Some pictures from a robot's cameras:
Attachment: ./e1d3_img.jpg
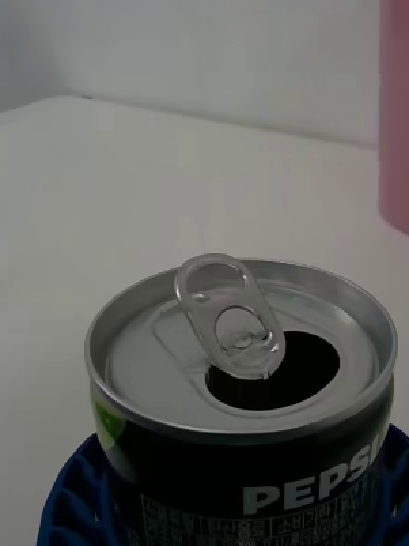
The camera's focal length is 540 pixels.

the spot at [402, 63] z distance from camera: 35 centimetres.
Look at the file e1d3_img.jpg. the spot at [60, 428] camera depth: 30 centimetres.
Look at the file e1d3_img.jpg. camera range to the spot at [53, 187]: 60 centimetres.
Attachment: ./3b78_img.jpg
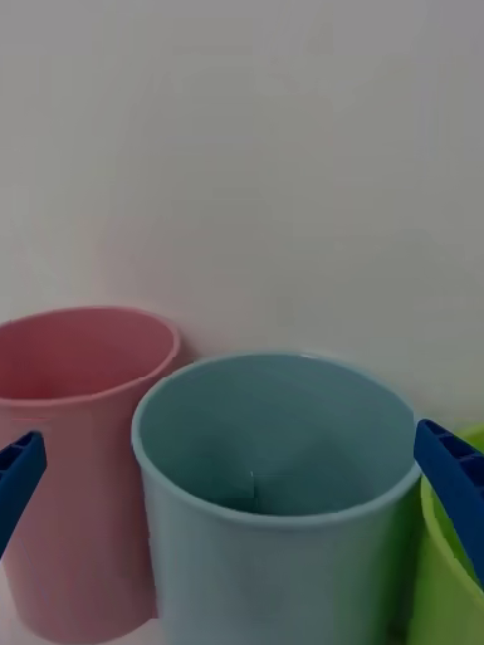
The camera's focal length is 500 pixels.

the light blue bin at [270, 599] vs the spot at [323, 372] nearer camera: The light blue bin at [270, 599].
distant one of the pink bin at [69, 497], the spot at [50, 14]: The spot at [50, 14].
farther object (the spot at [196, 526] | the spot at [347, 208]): The spot at [347, 208].
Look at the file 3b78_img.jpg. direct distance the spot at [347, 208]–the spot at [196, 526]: 21 centimetres.
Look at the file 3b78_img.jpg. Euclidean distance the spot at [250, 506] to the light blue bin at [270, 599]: 15 centimetres.
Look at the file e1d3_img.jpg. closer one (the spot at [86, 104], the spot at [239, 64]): The spot at [239, 64].
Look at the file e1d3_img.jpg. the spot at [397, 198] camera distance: 40 centimetres.
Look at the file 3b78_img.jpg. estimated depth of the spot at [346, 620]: 25 centimetres.
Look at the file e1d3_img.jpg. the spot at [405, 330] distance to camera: 32 centimetres.
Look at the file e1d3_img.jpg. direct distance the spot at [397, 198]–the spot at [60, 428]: 29 centimetres.
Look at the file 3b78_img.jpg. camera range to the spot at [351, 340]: 35 centimetres.
